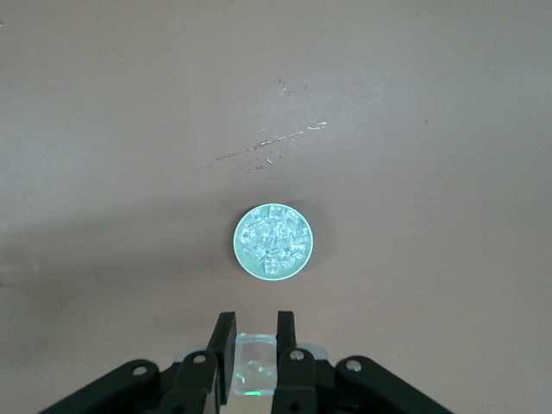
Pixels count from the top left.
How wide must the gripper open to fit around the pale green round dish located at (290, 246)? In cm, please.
Roughly 13.4 cm
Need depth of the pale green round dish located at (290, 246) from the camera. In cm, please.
Roughly 58.4 cm
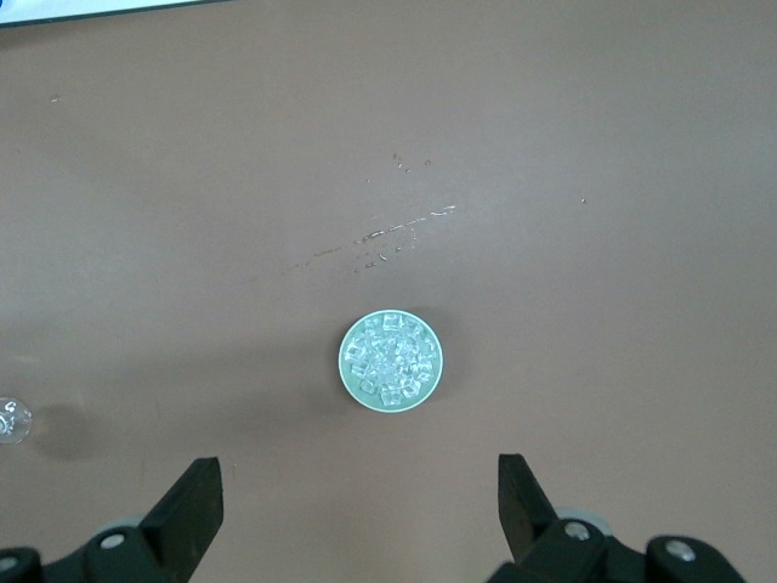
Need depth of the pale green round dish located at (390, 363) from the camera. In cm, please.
Roughly 62.7 cm
